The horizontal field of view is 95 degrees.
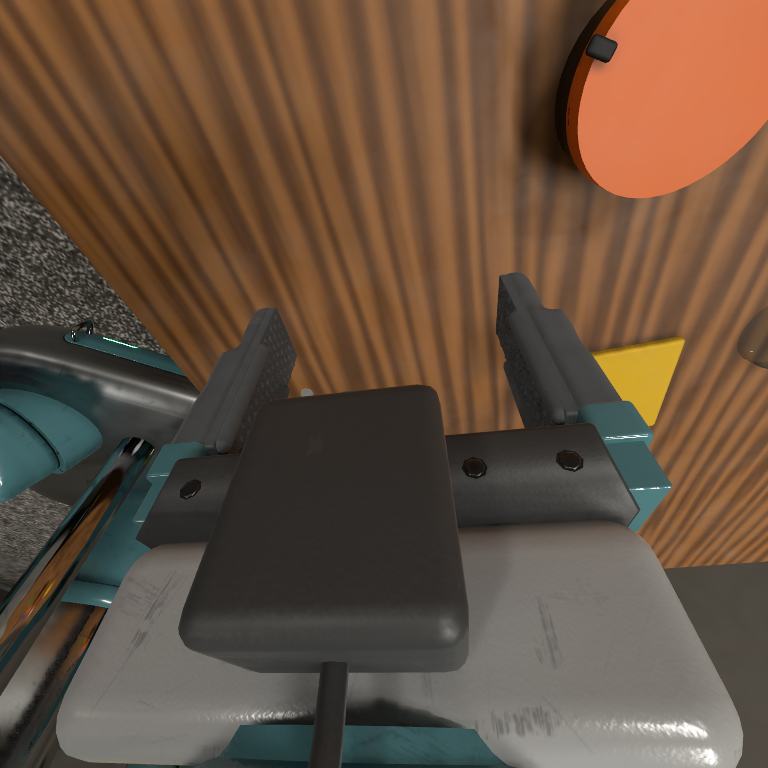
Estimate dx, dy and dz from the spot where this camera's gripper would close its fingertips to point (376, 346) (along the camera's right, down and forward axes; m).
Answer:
(-0.010, -0.010, 0.205)

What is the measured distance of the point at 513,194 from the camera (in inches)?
10.39

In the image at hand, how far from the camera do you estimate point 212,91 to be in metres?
0.228

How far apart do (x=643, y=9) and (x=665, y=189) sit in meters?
0.092

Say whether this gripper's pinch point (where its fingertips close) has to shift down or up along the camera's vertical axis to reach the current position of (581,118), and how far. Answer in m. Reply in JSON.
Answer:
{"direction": "up", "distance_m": 0.119}

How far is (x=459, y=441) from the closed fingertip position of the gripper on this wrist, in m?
0.093

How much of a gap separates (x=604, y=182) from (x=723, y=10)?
7.7 centimetres

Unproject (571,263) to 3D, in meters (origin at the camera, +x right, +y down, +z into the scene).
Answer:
(0.161, -0.104, 0.298)

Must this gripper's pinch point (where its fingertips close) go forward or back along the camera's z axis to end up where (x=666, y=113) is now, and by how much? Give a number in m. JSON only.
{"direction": "forward", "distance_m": 0.035}

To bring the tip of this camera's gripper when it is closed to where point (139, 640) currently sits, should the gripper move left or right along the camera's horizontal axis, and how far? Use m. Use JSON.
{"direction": "left", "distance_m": 0.041}

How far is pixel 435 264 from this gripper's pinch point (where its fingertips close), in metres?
0.169

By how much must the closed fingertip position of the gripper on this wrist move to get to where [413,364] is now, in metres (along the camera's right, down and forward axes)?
(0.030, 0.008, 0.220)

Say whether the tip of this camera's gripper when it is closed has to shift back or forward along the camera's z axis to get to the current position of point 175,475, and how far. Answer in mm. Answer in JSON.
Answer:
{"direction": "back", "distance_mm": 76}

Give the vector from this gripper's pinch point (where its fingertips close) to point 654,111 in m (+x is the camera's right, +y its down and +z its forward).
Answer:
(0.147, -0.121, 0.035)

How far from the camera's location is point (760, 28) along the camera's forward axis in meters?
0.169

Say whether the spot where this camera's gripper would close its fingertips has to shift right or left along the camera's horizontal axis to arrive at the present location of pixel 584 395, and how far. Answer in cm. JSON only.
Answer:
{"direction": "right", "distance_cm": 4.9}

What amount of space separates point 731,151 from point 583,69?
0.336 feet

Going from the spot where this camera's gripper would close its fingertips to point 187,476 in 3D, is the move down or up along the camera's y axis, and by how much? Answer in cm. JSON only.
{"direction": "down", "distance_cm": 5.0}

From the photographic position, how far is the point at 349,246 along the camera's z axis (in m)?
0.293

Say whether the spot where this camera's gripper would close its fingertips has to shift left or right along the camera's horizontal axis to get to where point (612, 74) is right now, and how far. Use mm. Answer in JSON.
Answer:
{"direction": "right", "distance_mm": 117}
